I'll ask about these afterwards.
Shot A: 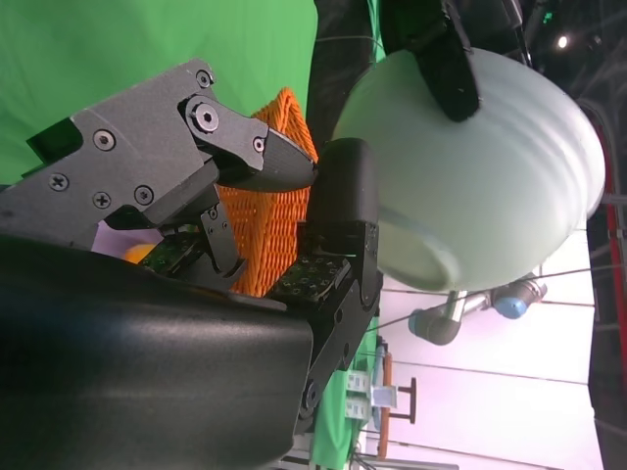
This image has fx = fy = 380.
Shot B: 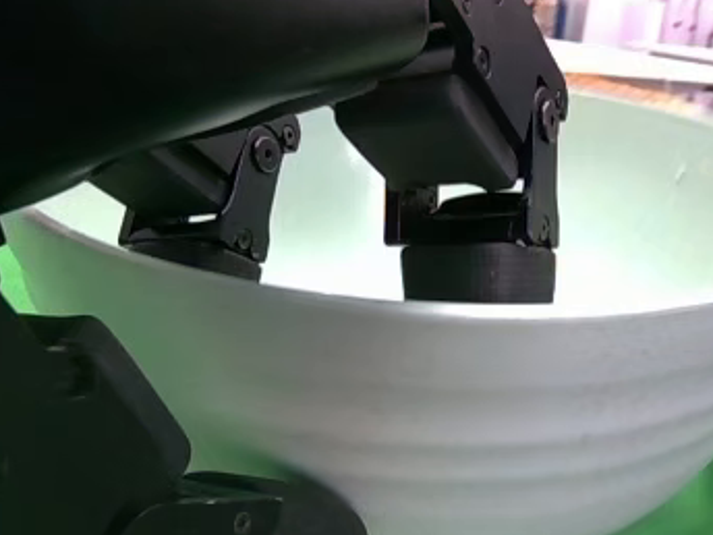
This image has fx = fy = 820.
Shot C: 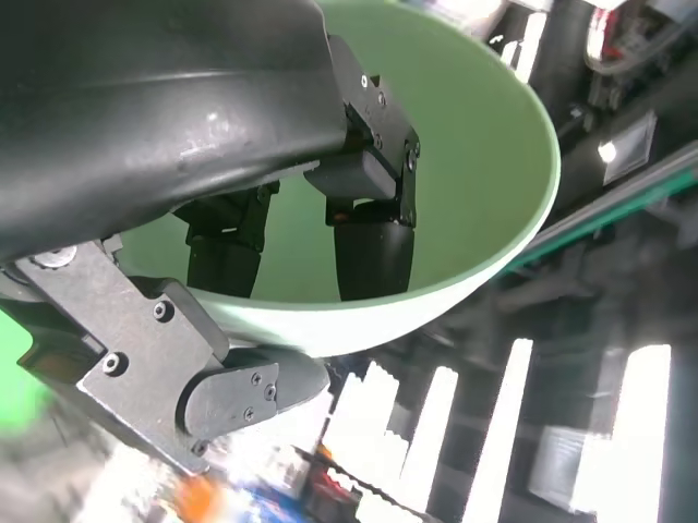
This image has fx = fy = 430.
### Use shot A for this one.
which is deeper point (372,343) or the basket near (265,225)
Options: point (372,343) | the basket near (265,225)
point (372,343)

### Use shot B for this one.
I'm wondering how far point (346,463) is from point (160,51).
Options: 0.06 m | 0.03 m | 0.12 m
0.06 m

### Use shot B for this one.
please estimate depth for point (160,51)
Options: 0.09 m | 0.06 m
0.06 m

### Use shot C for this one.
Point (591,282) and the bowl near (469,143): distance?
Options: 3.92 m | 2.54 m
3.92 m

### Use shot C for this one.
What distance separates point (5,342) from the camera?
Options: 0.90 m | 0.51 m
0.51 m

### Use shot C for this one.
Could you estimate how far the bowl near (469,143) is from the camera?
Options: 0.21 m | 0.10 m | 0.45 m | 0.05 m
0.21 m

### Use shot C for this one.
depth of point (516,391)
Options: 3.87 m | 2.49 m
3.87 m

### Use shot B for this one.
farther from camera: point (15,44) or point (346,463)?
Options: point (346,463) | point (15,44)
point (346,463)

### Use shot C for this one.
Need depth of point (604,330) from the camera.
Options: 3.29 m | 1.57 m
3.29 m

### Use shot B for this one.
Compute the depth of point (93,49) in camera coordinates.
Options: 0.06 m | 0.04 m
0.06 m

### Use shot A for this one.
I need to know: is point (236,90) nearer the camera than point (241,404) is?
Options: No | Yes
No

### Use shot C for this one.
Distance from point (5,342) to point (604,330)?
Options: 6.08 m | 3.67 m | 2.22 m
3.67 m

